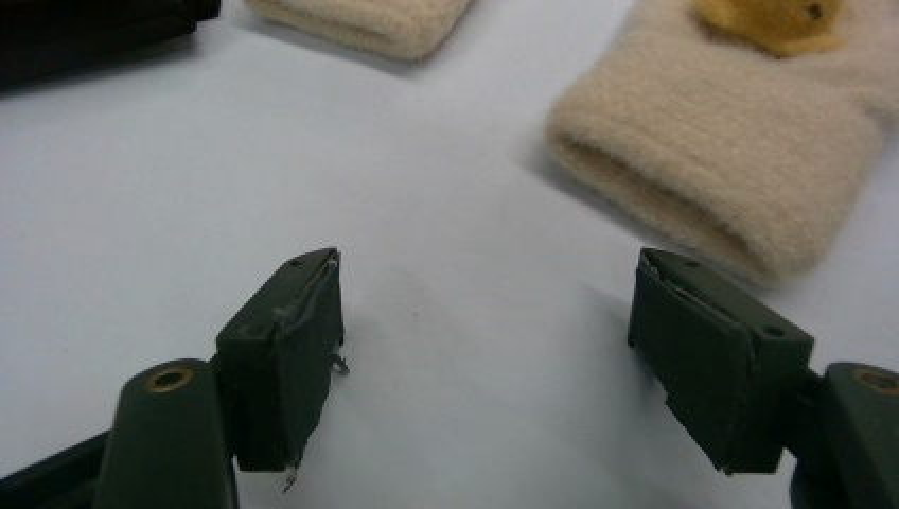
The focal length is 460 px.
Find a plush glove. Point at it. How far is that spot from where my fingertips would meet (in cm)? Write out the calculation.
Where the fingertips would meet: pixel (485, 281), depth ~ 11.2 cm
Plush glove: pixel (721, 136), depth ~ 11.2 cm
Ahead = object depth - fingertip depth = 11.2 - 11.2 = 0.0 cm
Right of the fingertips ~ 5.8 cm
Down from the fingertips ~ -3.5 cm
Straight-line distance = sqrt(ahead**2 + right**2 + down**2) = sqrt(0.0**2 + 5.8**2 + (-3.5)**2) = 6.8 cm
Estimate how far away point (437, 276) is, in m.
0.119
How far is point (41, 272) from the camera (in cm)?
11.9
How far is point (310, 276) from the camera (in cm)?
7.9
